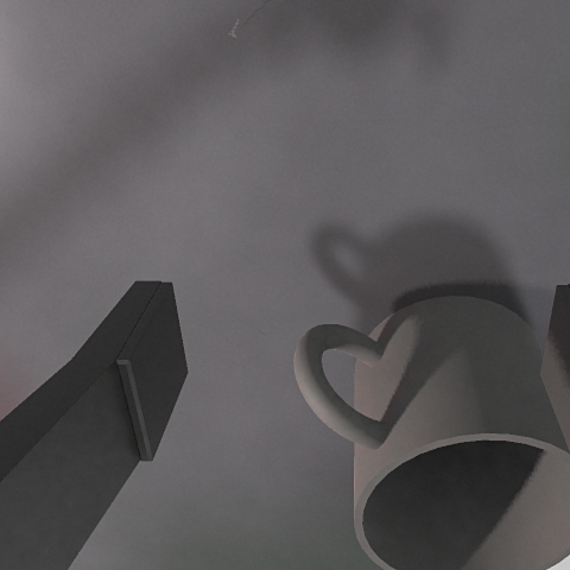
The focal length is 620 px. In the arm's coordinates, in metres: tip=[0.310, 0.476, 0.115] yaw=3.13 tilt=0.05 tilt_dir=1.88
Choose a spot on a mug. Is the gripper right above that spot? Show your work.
Mug: at (442, 400)
Spot straight below the gripper: (361, 126)
Offset right in the image ≈ 0.027 m
Offset up in the image ≈ -0.075 m
Image right, in the arm's axes = (cos(yaw), sin(yaw)) = (cos(3.13), sin(3.13)) = (-1.000, 0.012)
Image up, in the arm's axes = (-sin(yaw), cos(yaw)) = (-0.012, -1.000)
Move = offset right · image right + offset up · image up = 0.027 · (-1.000, 0.012) + (-0.075) · (-0.012, -1.000) = (-0.026, 0.075) m
Goal = tip + move = (0.310, 0.476) + (-0.026, 0.075) = (0.284, 0.551) m
Distance to move = √((-0.026)² + 0.075²) = 0.079 m
Lined up (within 0.02 m)? 0.079 ≥ 0.02, so no
